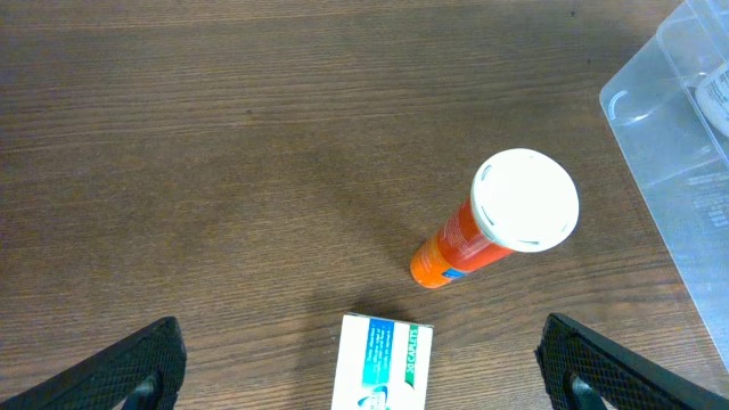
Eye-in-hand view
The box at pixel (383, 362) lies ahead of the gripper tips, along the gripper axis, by 7 cm.
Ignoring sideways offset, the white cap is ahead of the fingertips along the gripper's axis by 3 cm.
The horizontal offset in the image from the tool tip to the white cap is 5 cm right.
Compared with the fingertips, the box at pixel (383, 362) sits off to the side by 1 cm right.
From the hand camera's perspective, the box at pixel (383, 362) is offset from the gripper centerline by 9 cm down.
